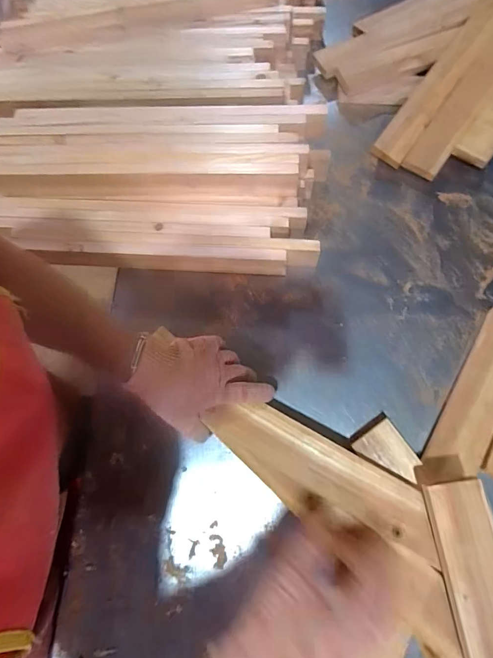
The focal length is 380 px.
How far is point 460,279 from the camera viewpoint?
0.595 meters

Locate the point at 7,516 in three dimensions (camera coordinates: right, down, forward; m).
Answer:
(-0.140, 0.106, 0.244)

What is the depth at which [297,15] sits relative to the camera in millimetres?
679

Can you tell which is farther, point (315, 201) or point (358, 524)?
point (315, 201)

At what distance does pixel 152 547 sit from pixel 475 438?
446 mm

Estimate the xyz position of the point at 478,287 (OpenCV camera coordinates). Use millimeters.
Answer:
(369, -72, 590)

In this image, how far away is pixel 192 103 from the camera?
0.566 meters

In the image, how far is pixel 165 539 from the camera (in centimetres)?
54.4

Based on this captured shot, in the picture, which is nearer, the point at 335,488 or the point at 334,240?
the point at 335,488

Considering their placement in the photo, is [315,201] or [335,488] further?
[315,201]

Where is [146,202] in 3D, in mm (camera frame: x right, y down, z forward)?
(-160, -210, 590)

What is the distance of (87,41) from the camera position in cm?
61.1

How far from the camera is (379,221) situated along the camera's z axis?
63.0 centimetres

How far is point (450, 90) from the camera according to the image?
0.645 metres

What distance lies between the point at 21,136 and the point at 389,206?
0.622 metres

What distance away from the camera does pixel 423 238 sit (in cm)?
61.4

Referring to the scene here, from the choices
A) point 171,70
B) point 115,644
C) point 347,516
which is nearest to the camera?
point 347,516

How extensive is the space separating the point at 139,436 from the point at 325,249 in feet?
1.315

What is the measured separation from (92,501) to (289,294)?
1.331 feet

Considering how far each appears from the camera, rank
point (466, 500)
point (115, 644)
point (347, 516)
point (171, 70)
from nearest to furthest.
1. point (466, 500)
2. point (347, 516)
3. point (115, 644)
4. point (171, 70)

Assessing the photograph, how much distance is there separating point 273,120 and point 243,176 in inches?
4.34

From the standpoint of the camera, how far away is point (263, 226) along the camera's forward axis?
569mm

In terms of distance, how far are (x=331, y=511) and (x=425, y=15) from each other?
932mm
